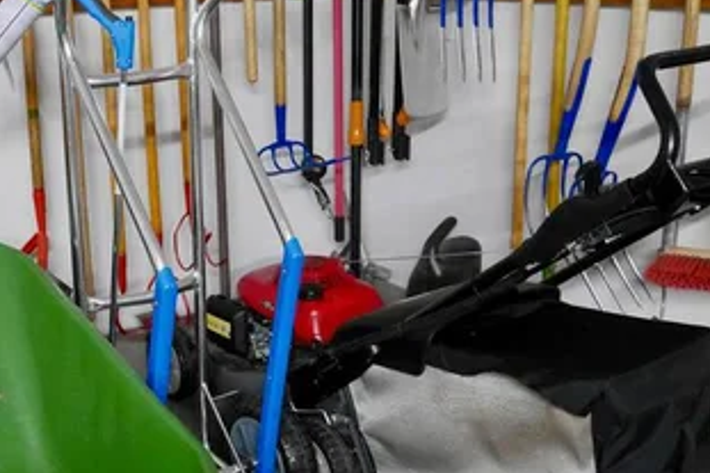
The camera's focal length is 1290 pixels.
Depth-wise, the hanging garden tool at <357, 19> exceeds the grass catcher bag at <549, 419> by 1.23 m.
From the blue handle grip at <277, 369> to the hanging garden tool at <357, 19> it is 1.31 m.
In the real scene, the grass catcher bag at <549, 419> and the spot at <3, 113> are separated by 1.57 m, point to point.
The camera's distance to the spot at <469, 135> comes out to 3.51 m.
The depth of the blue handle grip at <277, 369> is 2.25 m.
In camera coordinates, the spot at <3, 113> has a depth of 3.11 m.
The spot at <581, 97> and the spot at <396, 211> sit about 0.90 m from each other.
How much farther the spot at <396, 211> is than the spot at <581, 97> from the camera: 0.81 m.
